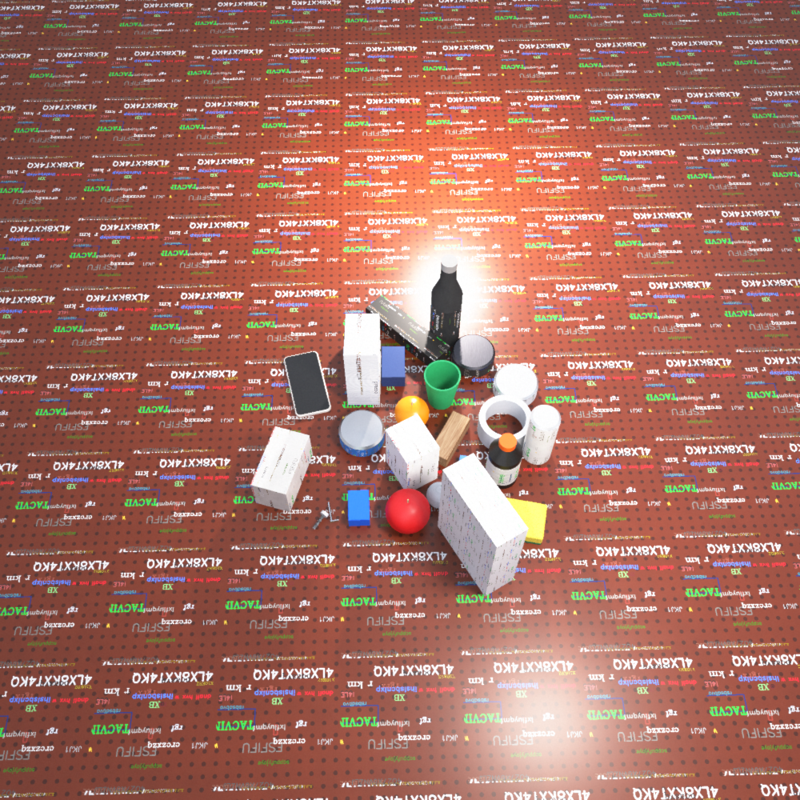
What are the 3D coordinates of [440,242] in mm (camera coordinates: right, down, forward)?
(87, -341, 1924)

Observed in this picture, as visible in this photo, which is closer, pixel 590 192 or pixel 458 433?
pixel 458 433

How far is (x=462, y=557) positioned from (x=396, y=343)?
1.565 ft

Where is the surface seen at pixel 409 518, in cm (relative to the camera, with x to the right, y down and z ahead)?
(1.6, 20.1, 151.6)

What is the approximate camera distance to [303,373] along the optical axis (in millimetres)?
1738

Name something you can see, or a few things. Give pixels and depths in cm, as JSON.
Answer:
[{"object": "box", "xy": [393, 366], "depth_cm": 171.5}]

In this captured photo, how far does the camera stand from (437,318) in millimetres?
1702

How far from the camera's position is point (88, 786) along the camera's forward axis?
1.355 meters

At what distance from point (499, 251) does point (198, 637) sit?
0.997 meters

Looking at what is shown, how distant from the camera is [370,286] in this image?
186.1cm

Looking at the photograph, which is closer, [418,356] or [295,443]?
[295,443]

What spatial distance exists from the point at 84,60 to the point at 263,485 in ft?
4.404

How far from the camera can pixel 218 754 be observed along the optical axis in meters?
1.379

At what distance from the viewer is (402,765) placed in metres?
1.371

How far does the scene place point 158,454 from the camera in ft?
5.423

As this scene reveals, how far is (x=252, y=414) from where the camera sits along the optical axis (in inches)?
66.89

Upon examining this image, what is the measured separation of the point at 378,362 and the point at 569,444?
38.8cm

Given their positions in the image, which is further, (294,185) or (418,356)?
(294,185)
